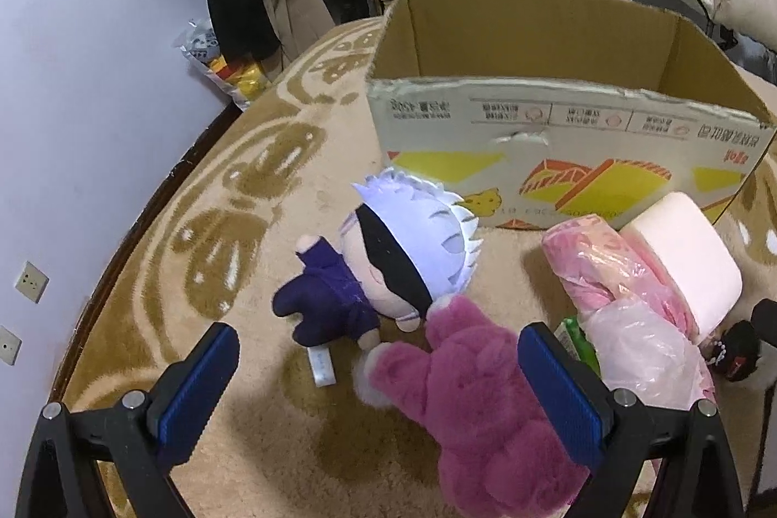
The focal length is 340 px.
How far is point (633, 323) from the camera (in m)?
0.104
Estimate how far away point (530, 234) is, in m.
0.204
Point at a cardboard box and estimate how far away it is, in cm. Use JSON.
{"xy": [550, 106], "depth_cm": 12.4}
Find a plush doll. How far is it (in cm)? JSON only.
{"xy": [409, 250], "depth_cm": 16.2}
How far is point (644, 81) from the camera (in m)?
0.216
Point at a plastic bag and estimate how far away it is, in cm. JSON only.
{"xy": [645, 357], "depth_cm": 9.4}
